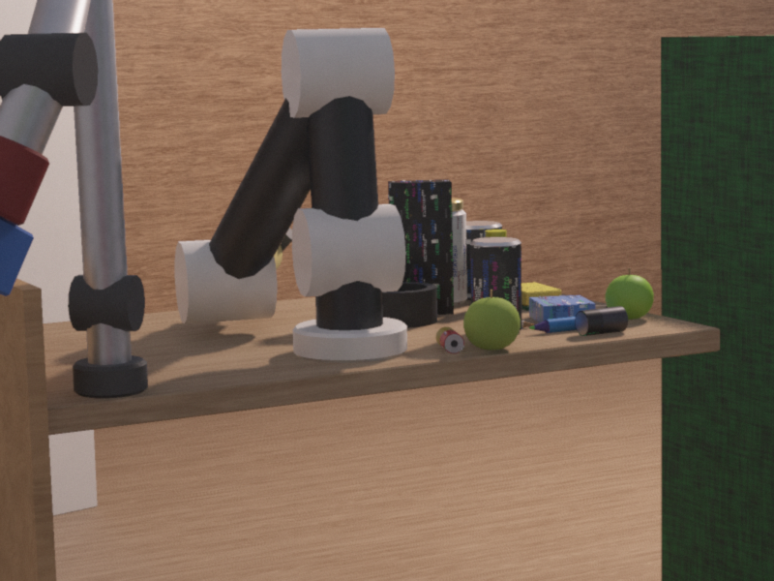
The spot at pixel (647, 20) sits 6.4 meters from the camera.
The distance from the camera to the box seen at (427, 234) is 2.5 meters.
distance from the box seen at (427, 234) to the can seen at (496, 270) is roughly 0.2 meters
The 3D distance between the spot at pixel (263, 111) and the battery seen at (450, 340) comes to 3.3 meters.
Out of the spot at pixel (530, 277) and the battery seen at (450, 340), closest to the camera is the battery seen at (450, 340).
